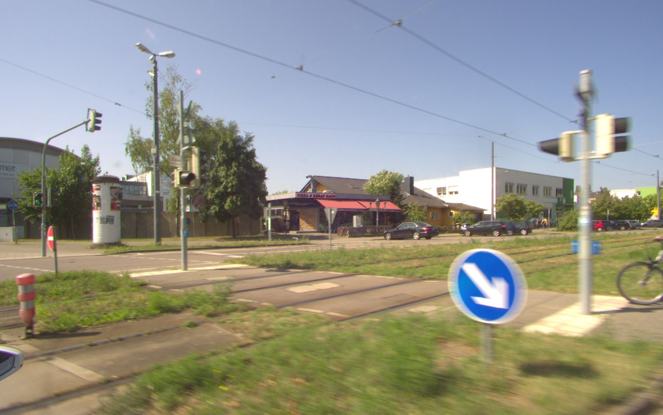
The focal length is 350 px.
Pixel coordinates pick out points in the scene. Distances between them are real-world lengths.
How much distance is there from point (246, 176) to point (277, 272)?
1919 centimetres

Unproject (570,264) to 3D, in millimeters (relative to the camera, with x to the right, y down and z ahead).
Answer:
(8336, 1895, 12117)

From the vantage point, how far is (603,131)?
529 cm

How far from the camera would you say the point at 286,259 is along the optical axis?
11.2 meters

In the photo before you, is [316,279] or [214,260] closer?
[316,279]

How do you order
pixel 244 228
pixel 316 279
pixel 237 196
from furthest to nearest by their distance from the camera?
pixel 244 228 > pixel 237 196 > pixel 316 279

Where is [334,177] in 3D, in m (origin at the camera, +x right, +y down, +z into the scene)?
(0.49, -4.17, 50.90)

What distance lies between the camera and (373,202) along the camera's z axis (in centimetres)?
3819

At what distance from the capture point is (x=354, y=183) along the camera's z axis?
168 ft

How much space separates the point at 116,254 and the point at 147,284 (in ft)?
31.8

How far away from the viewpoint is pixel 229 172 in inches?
1089

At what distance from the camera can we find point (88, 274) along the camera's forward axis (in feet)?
28.3

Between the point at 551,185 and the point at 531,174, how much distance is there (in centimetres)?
796

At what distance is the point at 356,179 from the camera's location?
175 ft

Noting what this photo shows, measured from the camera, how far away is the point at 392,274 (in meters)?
9.77

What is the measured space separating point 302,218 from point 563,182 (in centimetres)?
5826

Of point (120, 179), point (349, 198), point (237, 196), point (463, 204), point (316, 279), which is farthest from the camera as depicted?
point (463, 204)

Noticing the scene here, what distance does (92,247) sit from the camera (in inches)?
833

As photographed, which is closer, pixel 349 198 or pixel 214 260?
pixel 214 260

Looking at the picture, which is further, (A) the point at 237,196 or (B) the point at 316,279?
(A) the point at 237,196

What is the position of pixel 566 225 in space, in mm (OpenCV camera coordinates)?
(31388, 2357, 46544)

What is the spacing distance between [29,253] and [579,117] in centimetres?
2173

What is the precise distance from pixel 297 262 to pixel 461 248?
385 inches
